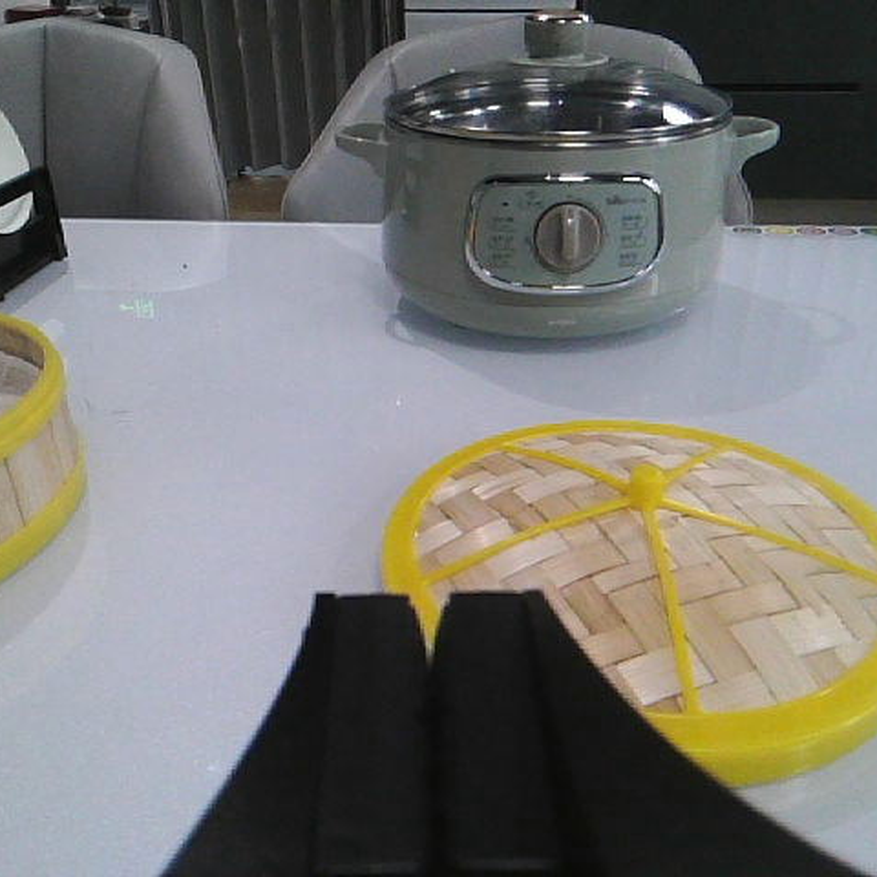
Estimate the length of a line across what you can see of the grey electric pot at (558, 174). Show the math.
Actual span ~ 20.6 cm
Edges: (458, 321), (609, 58)
Apparent span = sqrt((609 - 458)**2 + (321 - 58)**2) = 303 px
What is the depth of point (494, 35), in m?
0.977
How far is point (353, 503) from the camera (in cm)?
44.8
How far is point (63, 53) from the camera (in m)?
1.001
